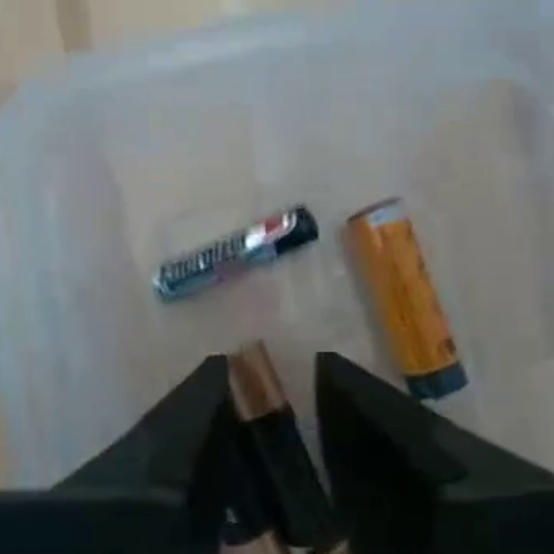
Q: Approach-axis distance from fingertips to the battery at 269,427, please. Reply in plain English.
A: The fingertips would come level with the battery at 269,427 after a forward move of 0.5 cm.
